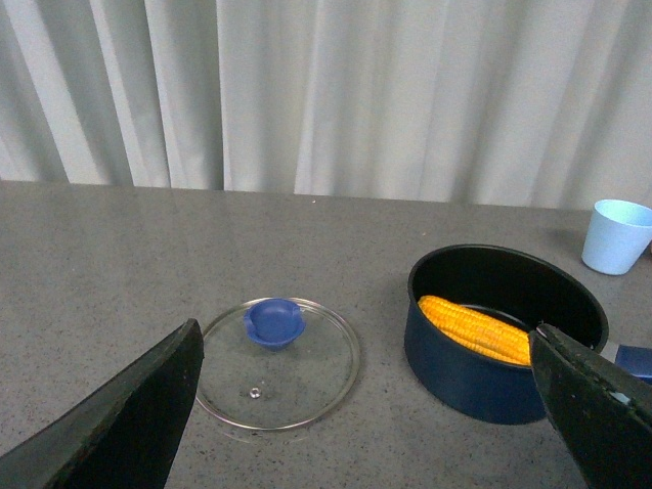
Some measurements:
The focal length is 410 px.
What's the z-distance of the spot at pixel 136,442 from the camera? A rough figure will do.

Relative to the camera, the spot at pixel 136,442 sits at a depth of 72 mm.

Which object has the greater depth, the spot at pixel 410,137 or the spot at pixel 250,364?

Measured from the camera, the farther of the spot at pixel 410,137 and the spot at pixel 250,364 is the spot at pixel 410,137.

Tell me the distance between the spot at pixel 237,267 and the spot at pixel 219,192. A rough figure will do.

The vector from the spot at pixel 237,267 to the spot at pixel 219,192 has a length of 256 mm.

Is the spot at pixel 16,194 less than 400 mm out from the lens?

No

